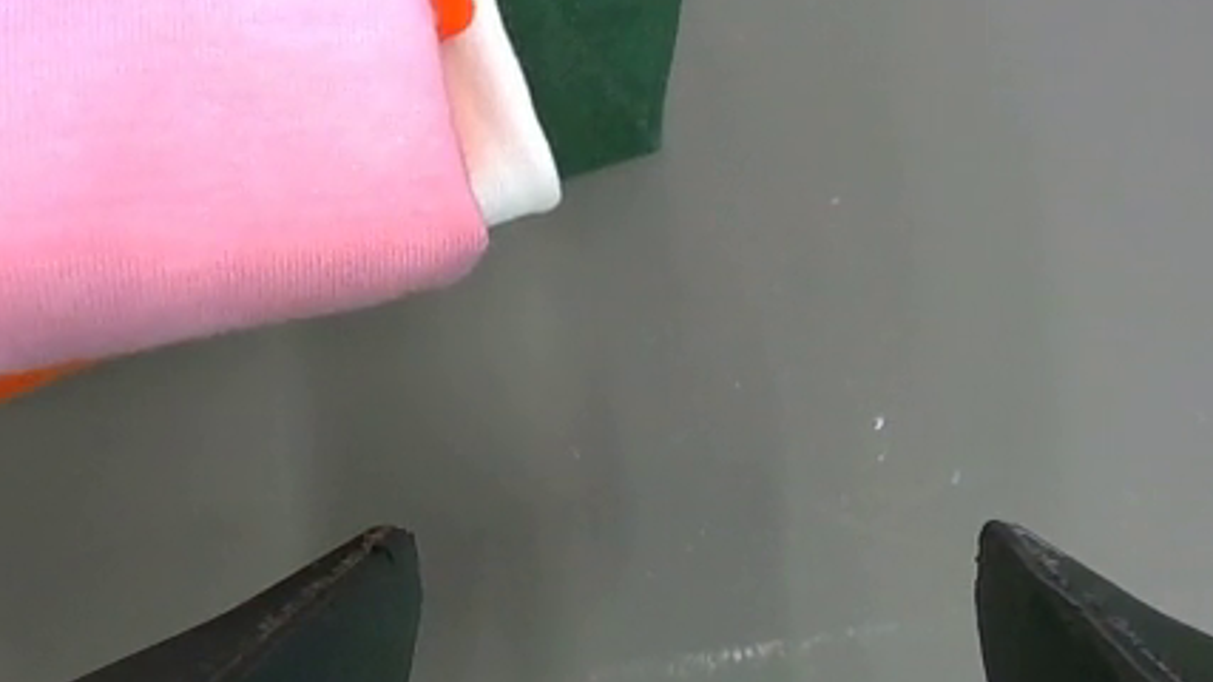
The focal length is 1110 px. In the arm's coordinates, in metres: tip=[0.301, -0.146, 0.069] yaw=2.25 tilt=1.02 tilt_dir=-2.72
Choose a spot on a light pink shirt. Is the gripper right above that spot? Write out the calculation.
Light pink shirt: pixel (75, 41)
Where the gripper would land: (582, 546)
Error right in the picture ≈ -0.073 m
Error up in the picture ≈ 0.050 m
Picture right, in the arm's axes = (cos(yaw), sin(yaw)) = (cos(2.25), sin(2.25)) = (-0.628, 0.778)
Picture up, in the arm's axes = (-sin(yaw), cos(yaw)) = (-0.778, -0.628)
Move = error right · picture right + error up · picture up = -0.073 · (-0.628, 0.778) + 0.050 · (-0.778, -0.628) = (0.007, -0.088) m
New position = tip + move = (0.301, -0.146) + (0.007, -0.088) = (0.308, -0.234) m
Distance to move = √(0.007² + (-0.088)²) = 0.088 m
Lined up (within 0.02 m)? 0.088 ≥ 0.02, so no
